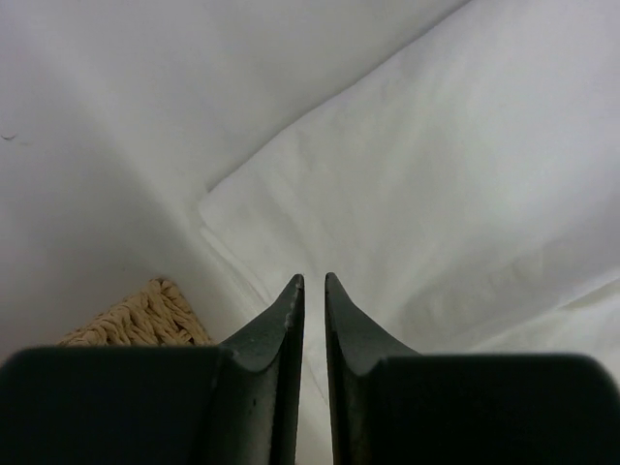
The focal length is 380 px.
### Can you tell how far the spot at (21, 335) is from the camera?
24.1 centimetres

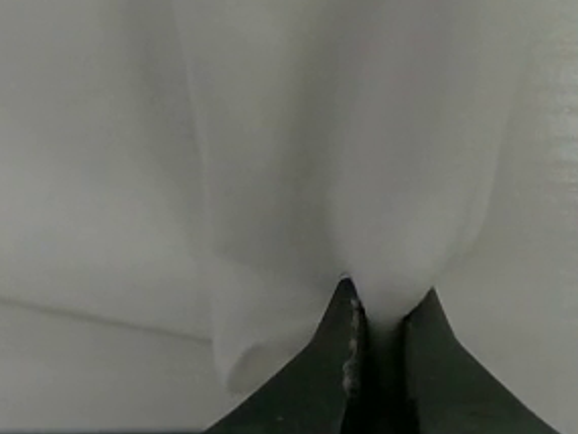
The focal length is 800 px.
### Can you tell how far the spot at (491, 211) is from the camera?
15.5 centimetres

